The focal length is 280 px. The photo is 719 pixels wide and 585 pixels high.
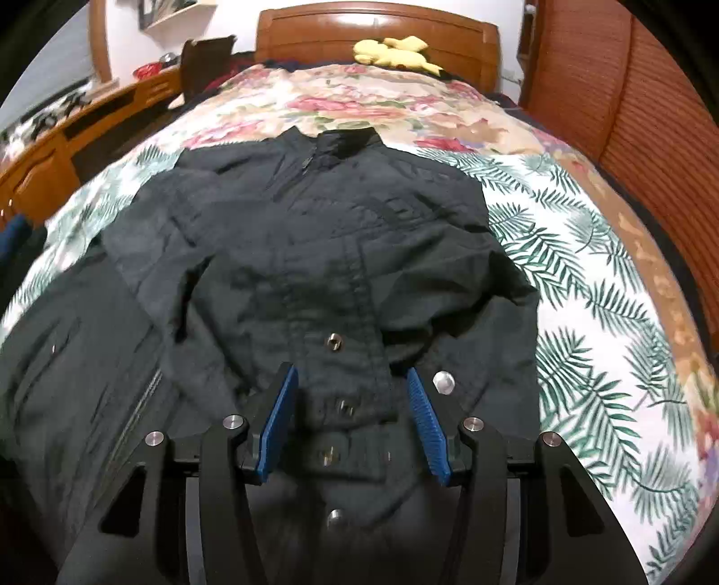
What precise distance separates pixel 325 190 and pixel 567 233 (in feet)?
1.039

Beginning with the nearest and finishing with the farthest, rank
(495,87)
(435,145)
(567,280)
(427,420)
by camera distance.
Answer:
(427,420)
(567,280)
(435,145)
(495,87)

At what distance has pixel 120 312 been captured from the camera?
188 mm

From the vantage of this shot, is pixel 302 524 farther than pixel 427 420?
Yes

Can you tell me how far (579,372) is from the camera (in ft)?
0.559

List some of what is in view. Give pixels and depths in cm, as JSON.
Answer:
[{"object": "snap-button cuff", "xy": [346, 405], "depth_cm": 14.0}]

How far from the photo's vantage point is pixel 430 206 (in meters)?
0.270

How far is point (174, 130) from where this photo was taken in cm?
62.3

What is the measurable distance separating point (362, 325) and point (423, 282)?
0.151 feet

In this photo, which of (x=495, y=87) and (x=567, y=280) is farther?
(x=495, y=87)

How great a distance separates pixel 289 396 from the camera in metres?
0.100

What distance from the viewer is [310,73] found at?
39.61 inches

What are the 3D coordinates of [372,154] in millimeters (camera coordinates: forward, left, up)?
(362, -29, 209)

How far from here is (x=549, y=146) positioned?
42.5 centimetres

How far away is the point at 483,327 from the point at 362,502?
139 millimetres

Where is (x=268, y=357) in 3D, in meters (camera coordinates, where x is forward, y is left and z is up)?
(0.147, 0.047, -0.032)

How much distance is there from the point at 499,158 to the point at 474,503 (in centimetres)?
54.1

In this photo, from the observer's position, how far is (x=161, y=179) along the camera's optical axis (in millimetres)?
312
